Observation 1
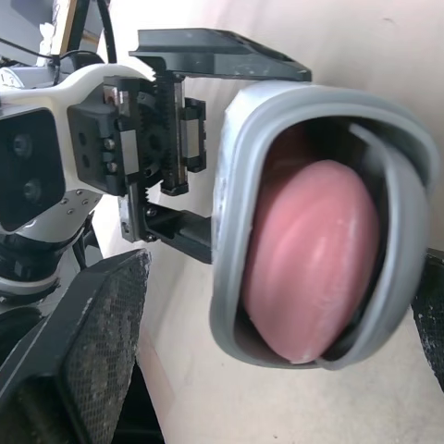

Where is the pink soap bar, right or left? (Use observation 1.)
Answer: right
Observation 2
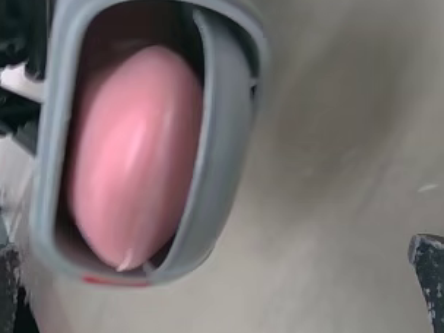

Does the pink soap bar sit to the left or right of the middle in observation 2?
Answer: left
